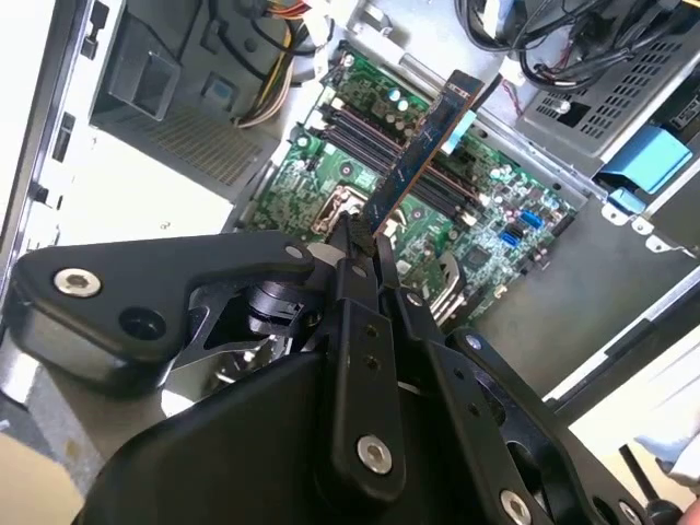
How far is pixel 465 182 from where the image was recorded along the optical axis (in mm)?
369

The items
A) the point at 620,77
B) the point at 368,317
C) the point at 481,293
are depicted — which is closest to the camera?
the point at 368,317

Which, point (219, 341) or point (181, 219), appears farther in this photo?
point (181, 219)

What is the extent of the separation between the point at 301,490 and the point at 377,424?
15 mm

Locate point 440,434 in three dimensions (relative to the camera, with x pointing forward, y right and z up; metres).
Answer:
(0.078, 0.017, -0.031)

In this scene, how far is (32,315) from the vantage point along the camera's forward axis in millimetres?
62

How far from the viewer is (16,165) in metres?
0.213

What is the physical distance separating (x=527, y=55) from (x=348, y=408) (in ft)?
1.040

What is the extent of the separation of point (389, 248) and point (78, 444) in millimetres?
108

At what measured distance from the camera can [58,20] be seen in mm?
183

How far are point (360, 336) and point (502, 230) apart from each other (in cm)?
33.8

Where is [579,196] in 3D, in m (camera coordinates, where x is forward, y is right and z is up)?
(0.382, 0.205, 0.058)

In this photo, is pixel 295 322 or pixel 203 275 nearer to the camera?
pixel 203 275

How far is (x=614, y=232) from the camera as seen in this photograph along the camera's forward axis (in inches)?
13.16

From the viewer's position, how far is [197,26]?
32.9cm

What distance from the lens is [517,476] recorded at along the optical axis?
0.071 meters

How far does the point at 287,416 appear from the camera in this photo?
0.070 metres

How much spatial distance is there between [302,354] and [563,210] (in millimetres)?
362

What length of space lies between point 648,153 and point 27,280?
0.257 metres

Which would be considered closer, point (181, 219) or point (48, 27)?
point (48, 27)

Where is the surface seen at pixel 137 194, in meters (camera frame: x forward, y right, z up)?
(0.235, -0.115, 0.037)

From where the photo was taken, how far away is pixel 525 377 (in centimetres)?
34.3

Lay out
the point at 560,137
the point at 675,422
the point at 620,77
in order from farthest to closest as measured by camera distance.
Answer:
1. the point at 675,422
2. the point at 560,137
3. the point at 620,77
